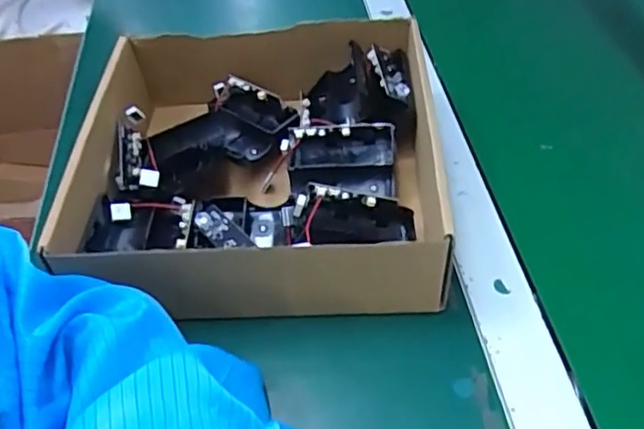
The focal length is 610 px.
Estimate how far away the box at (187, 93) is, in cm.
44.4
